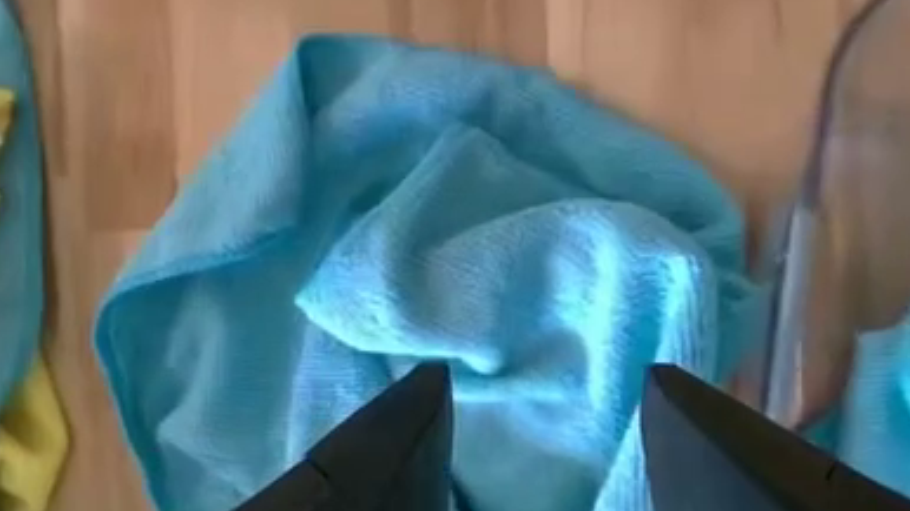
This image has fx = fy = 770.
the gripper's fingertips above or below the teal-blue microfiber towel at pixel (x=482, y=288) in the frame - below
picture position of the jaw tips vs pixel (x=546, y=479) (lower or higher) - higher
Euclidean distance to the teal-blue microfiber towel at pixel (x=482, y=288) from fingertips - 10.6 centimeters
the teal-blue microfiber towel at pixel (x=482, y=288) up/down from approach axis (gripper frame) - down by 2.3 centimeters
